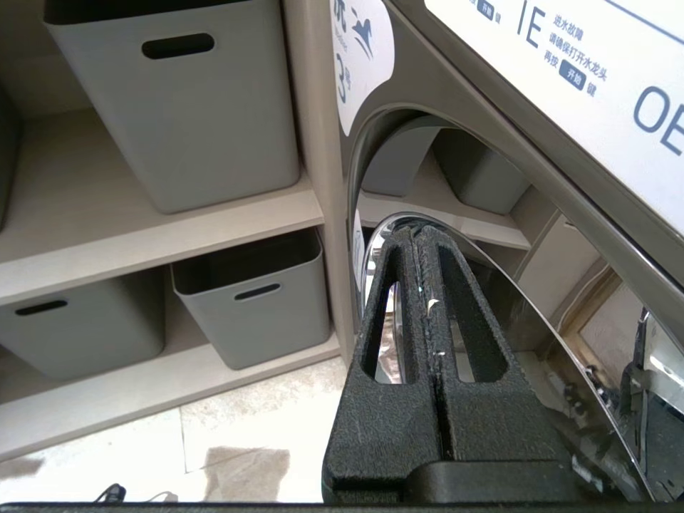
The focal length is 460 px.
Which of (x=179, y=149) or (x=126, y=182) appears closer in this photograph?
(x=179, y=149)

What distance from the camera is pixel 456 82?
0.638 ft

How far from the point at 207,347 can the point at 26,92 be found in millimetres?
606

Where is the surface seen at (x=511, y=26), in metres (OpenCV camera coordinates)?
(0.059, -0.081, 0.154)

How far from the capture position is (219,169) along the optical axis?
2.301 ft

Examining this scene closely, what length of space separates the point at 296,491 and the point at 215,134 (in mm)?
670

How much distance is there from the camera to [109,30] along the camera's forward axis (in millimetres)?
520

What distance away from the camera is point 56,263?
2.293ft

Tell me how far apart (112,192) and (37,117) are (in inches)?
11.51

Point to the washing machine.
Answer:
[563,179]

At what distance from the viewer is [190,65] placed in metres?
0.57

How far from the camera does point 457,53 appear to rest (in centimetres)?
18.9

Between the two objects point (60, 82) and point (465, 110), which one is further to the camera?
point (60, 82)

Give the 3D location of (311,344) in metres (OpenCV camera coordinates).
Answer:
(-0.069, 0.196, 1.034)

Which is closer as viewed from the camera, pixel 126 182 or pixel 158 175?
pixel 158 175

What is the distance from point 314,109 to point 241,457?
2.386ft

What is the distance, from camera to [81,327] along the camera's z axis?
89.6 cm

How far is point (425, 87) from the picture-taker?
22.3cm
